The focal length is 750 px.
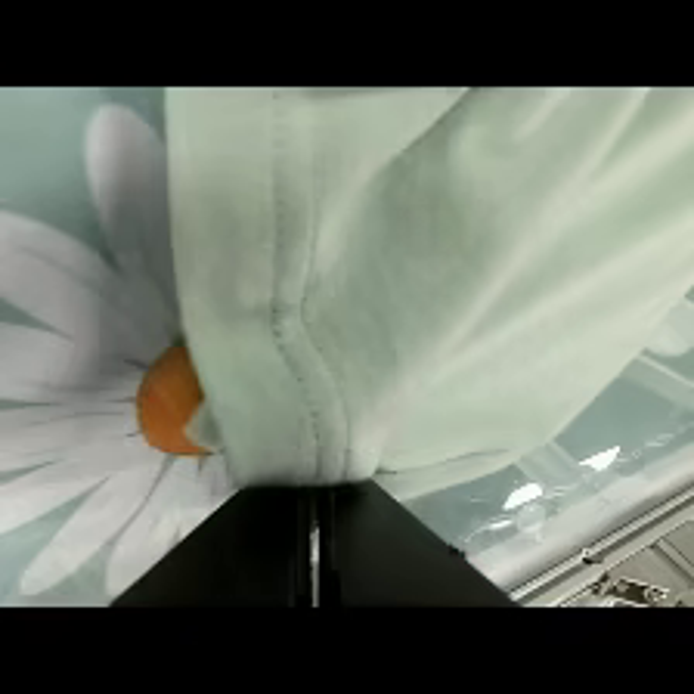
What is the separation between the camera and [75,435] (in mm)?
134

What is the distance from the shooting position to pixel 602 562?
37.4cm

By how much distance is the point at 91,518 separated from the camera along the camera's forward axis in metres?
0.15

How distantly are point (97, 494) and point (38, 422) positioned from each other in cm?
2.6

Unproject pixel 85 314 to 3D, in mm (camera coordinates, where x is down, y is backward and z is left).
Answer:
(-7, -118, 38)

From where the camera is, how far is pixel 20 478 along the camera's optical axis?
134mm

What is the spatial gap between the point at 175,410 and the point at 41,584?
0.06 meters

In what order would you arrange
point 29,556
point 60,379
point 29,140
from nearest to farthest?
1. point 29,140
2. point 60,379
3. point 29,556

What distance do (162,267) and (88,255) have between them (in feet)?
0.04

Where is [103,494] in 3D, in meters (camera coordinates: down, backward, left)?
(0.027, -0.148, 0.044)

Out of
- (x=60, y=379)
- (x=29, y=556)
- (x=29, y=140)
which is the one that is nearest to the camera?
(x=29, y=140)

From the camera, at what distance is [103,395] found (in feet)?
0.43

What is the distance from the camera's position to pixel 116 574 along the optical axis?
169 millimetres

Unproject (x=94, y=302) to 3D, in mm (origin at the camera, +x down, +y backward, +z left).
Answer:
(-9, -117, 36)

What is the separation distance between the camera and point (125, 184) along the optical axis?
10.7 cm

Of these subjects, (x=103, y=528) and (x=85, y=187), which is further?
(x=103, y=528)

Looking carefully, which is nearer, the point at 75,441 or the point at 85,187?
the point at 85,187

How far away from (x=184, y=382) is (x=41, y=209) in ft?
0.13

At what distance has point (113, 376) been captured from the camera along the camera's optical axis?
5.08 inches

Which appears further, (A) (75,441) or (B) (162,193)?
(A) (75,441)

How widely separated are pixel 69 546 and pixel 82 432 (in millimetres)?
34

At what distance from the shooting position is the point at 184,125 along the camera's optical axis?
4.06 inches

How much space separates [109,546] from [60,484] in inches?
1.05
